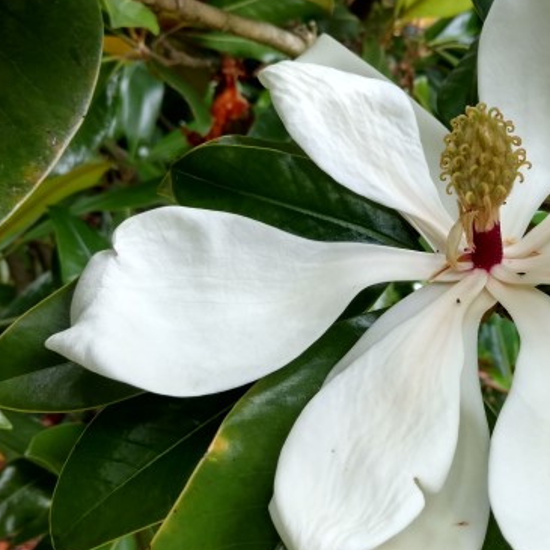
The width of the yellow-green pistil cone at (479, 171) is 0.024 meters.
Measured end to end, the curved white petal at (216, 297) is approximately 0.104 meters.
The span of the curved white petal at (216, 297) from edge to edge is 0.047 meters.
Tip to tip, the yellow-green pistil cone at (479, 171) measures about 0.044 meters.
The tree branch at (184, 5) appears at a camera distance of 0.479 meters.
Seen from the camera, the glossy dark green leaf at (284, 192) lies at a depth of 0.376 meters.
